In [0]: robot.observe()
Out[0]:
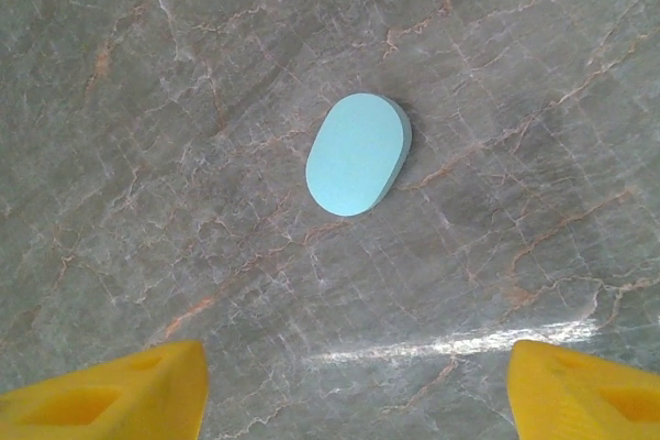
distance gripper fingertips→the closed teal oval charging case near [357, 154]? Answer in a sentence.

The distance separating the closed teal oval charging case near [357, 154] from the fingertips is 0.117 m.

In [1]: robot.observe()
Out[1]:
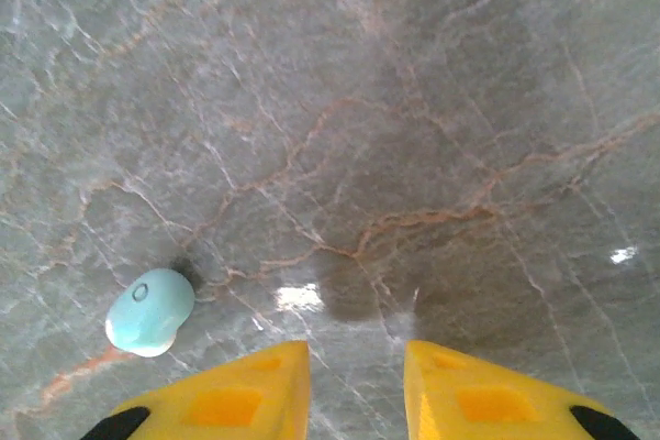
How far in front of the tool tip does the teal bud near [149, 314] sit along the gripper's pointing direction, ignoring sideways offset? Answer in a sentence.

Depth-wise, along the approach, the teal bud near [149, 314] lies in front of the fingers by 0.013 m.

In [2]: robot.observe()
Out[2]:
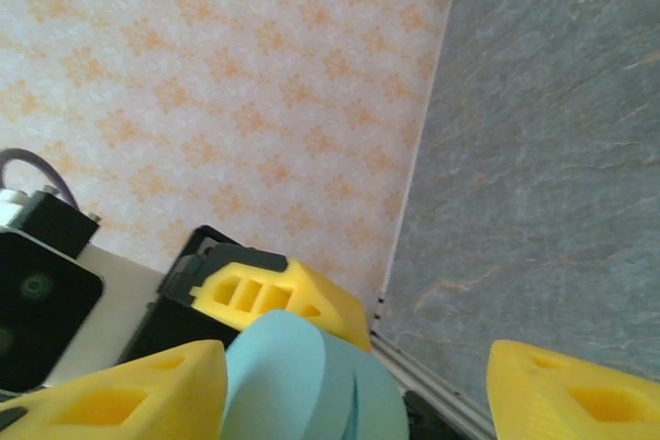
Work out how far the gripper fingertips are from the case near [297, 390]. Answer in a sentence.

Measured at the fingertips, my distance to the case near [297, 390] is 0.014 m.

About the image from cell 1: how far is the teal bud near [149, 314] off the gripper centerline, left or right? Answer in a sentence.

The sideways correction needed to align the end effector with the teal bud near [149, 314] is 0.051 m left.

